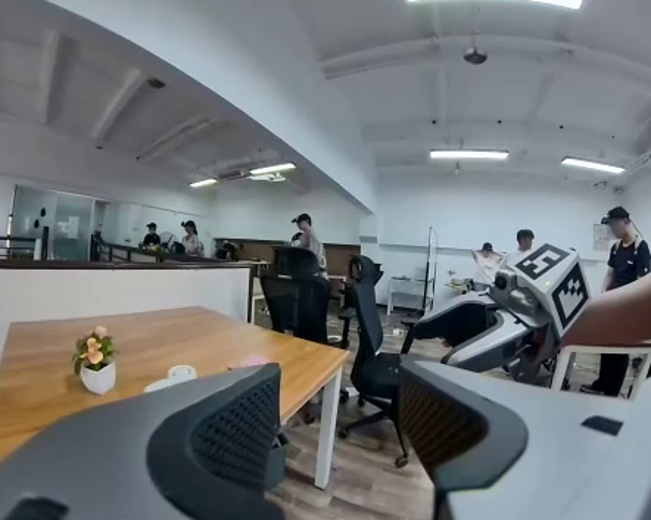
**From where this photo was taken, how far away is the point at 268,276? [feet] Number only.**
4.6

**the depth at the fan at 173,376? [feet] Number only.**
1.5

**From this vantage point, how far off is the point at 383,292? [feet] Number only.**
15.0

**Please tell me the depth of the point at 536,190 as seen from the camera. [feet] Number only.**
11.2

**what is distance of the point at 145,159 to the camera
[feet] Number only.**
15.8

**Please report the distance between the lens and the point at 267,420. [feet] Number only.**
0.3

